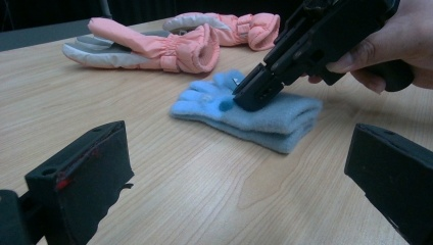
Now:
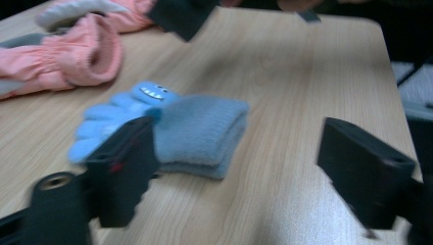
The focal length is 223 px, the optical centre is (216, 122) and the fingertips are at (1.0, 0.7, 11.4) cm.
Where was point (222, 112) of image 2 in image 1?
[298, 100]
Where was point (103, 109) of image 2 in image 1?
[204, 85]
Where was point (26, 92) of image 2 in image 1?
[147, 67]
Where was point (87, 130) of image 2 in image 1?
[189, 95]
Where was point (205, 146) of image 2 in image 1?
[281, 116]
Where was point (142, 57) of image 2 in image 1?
[232, 64]
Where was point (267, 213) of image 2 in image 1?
[320, 189]
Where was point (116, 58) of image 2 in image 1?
[214, 59]
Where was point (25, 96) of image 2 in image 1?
[144, 70]
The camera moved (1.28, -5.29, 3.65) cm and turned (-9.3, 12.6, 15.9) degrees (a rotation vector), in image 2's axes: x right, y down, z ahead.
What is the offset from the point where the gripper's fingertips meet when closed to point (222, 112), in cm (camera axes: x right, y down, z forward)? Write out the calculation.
In image 1: (298, 100)
Lens distortion: small
Without the rotation = (298, 100) rotated by (9.3, -12.6, -15.9) degrees = (234, 50)
Disparity in y = 50 - 112 = -62 px
Pixels from centre = 50 - 122 = -72 px
Depth = (focal length * move down - pixels from centre * move ahead) / disparity = (223 * (-5.29) - (-72) * 3.65) / (-62) = (-1179.67 - (-262.8)) / (-62) = -916.87 / (-62) = 14.8 cm
Right of the camera = (x - centre x) * depth / focal length = (222 - 216) * 14.8 / 223 = 0.4 cm
Down from the camera = (y - centre y) * depth / focal length = (112 - 122) * 14.8 / 223 = -0.7 cm
Offset = (right, down, depth) - fingertips = (0.4, -0.7, 14.8) - (1.0, 0.7, 11.4) = (-0.6, -1.4, 3.4) cm
Is that point where the fingertips would close? no
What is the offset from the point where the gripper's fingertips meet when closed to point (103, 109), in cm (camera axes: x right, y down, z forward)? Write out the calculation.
In image 1: (204, 85)
Lens distortion: small
Without the rotation = (204, 85) rotated by (9.3, -12.6, -15.9) degrees = (136, 57)
Disparity in y = 57 - 109 = -52 px
Pixels from centre = 57 - 122 = -65 px
Depth = (focal length * move down - pixels from centre * move ahead) / disparity = (223 * (-5.29) - (-65) * 3.65) / (-52) = (-1179.67 - (-237.25)) / (-52) = -942.42 / (-52) = 18.1 cm
Right of the camera = (x - centre x) * depth / focal length = (103 - 216) * 18.1 / 223 = -9.2 cm
Down from the camera = (y - centre y) * depth / focal length = (109 - 122) * 18.1 / 223 = -1.1 cm
Offset = (right, down, depth) - fingertips = (-9.2, -1.1, 18.1) - (1.0, 0.7, 11.4) = (-10.2, -1.8, 6.7) cm
Is that point where the fingertips would close? no
